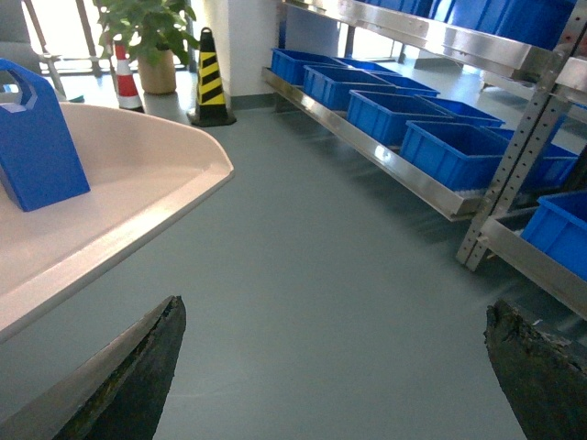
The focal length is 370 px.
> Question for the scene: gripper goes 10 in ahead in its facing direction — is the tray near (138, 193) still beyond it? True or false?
False.
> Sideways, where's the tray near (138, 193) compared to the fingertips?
Something like 13.2 cm left.
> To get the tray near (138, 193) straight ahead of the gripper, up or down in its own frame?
Move the gripper down.
